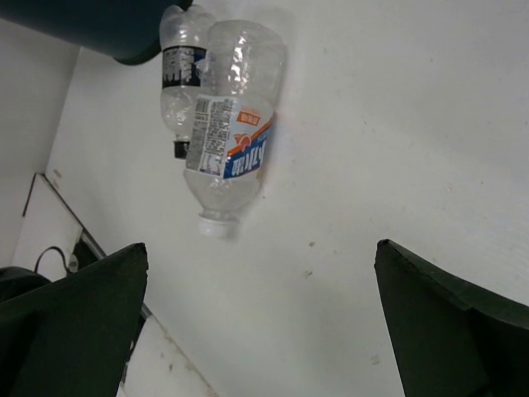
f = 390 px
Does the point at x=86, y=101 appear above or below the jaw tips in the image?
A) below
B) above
B) above
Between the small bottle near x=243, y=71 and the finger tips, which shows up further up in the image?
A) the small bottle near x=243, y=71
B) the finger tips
A) the small bottle near x=243, y=71
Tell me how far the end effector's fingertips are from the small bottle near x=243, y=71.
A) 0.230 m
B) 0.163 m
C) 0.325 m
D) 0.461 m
A) 0.230 m
